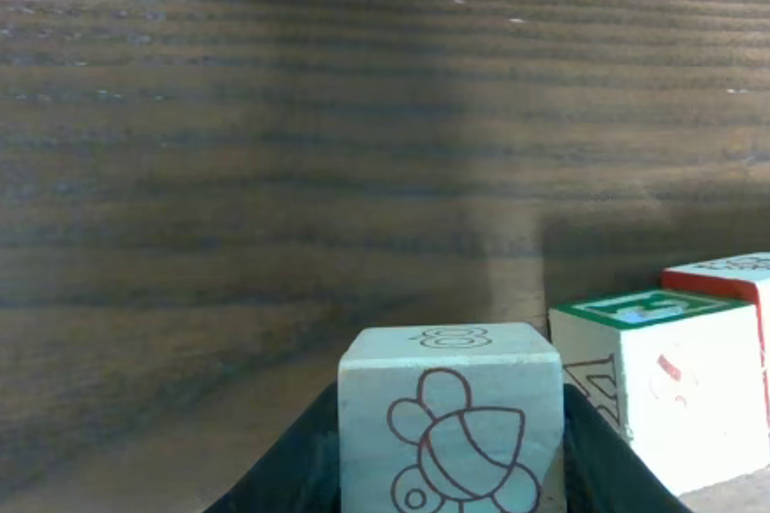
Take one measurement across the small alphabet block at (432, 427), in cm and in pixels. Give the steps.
True size ≈ 3.1 cm
Edge pixels: (341, 429), (563, 425)
Size in pixels = √((563 - 341)² + (429 - 425)²) = 222 px
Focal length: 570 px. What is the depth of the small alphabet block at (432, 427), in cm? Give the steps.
Distance from the camera = focal length · true size / size in pixels = 570 · 3.1 / 222 = 8.0 cm
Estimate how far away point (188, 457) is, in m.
0.10
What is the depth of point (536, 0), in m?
0.13
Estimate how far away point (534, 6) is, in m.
0.13
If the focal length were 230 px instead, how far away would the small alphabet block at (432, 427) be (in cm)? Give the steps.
Distance from the camera = focal length · true size / size in pixels = 230 · 3.1 / 222 = 3.2 cm
